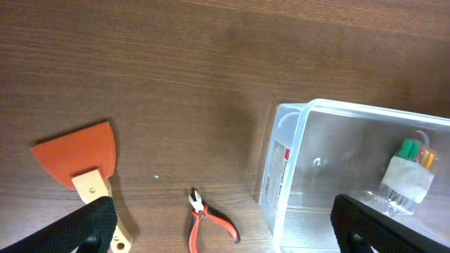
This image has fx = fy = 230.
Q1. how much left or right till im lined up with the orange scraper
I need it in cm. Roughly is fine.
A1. Something like 19 cm to the left.

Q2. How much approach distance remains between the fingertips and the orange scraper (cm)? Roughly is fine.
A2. About 17 cm along the axis.

